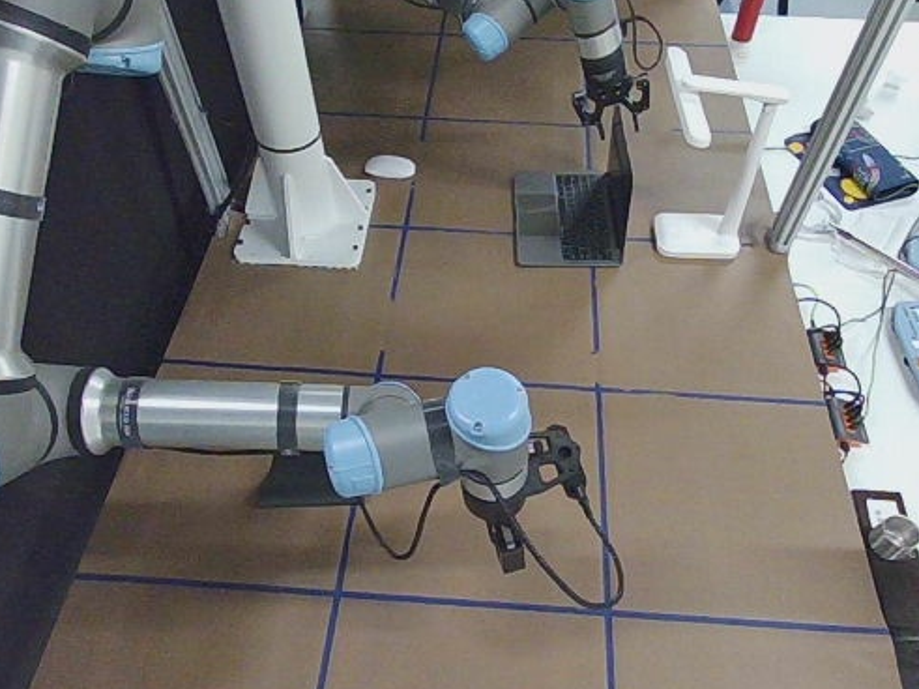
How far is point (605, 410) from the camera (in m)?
1.213
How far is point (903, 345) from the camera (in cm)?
141.8
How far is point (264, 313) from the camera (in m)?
1.345
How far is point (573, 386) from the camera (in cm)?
124.3
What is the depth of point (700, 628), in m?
0.996
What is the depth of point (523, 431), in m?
0.634
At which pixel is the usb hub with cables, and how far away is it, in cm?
(826, 339), 139.3 cm
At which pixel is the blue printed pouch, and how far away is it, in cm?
(863, 169), 171.9 cm
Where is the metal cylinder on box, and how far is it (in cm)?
(895, 538), 108.2 cm
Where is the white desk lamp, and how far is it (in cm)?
(717, 234), 144.2 cm
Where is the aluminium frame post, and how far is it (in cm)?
(833, 143), 122.4 cm
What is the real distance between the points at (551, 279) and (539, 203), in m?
0.223
